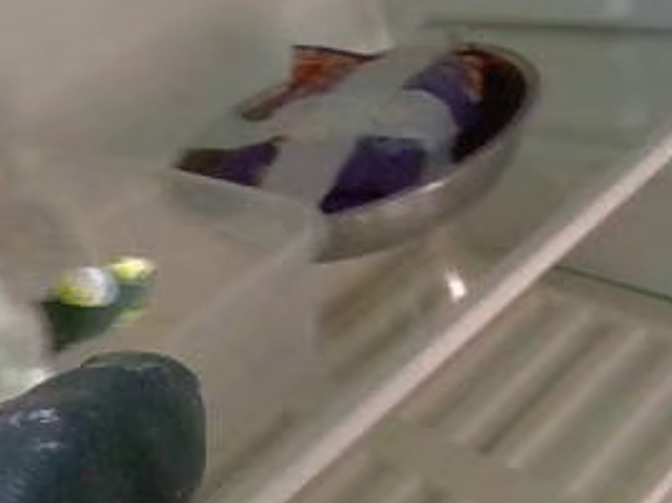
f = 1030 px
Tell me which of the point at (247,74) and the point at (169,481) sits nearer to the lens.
The point at (169,481).
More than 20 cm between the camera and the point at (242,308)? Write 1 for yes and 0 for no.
1
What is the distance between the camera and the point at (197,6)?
Around 55.0 cm.
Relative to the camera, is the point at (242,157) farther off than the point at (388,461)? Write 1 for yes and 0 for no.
0
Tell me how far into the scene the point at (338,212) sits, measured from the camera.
Around 38.5 cm.
